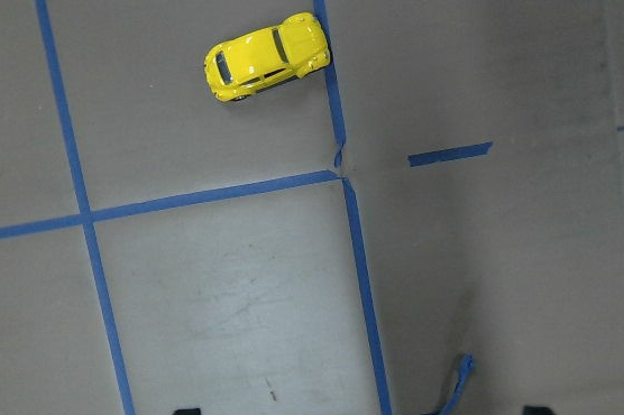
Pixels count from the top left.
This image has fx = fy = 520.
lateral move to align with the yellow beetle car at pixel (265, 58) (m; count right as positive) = -0.060
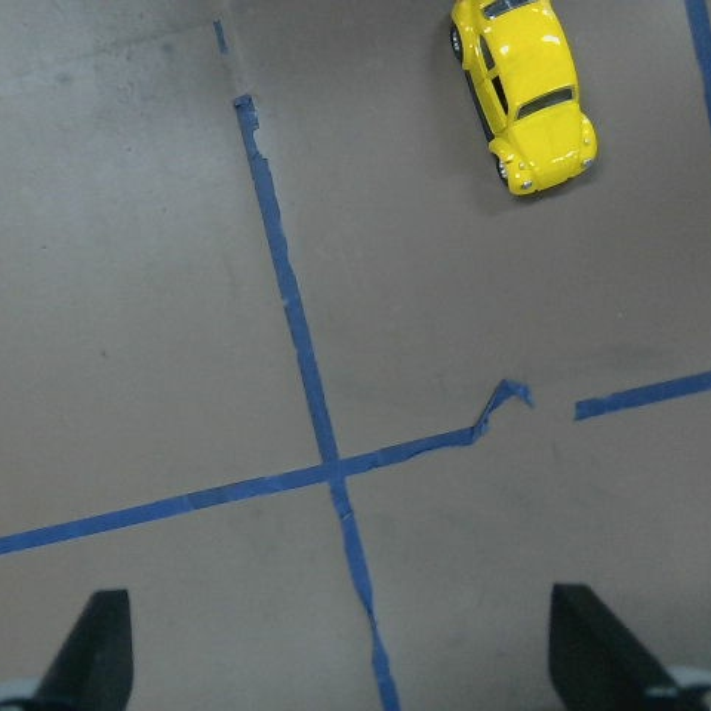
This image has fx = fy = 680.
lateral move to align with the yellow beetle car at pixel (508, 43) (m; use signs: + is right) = 0.096
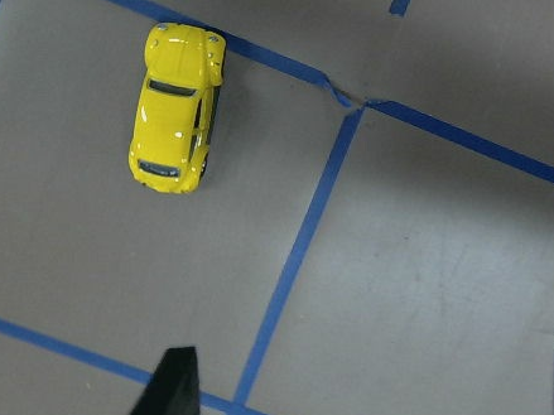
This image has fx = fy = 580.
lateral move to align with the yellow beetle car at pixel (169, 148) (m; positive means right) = -0.112
